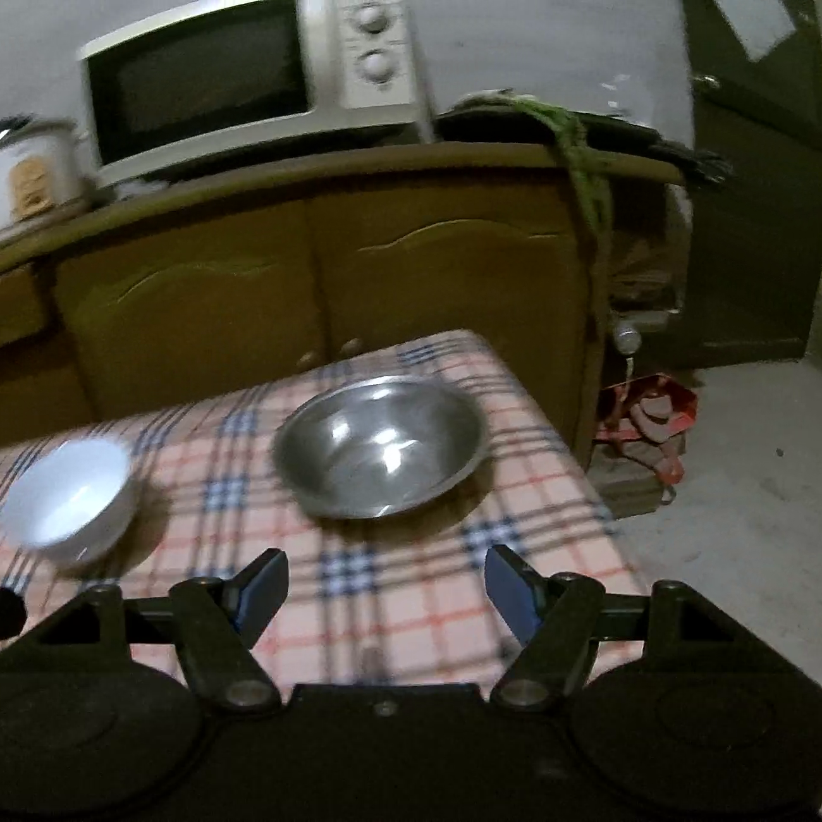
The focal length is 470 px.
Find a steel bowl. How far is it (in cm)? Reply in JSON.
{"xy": [381, 446], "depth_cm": 40.3}
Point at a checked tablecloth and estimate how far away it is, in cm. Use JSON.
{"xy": [383, 607], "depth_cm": 28.4}
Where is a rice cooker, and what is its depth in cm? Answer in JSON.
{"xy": [20, 180], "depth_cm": 54.5}
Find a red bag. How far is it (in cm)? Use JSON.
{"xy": [645, 415], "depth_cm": 89.5}
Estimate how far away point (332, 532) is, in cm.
34.4
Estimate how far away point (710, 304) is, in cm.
121.2
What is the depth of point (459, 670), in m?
0.240
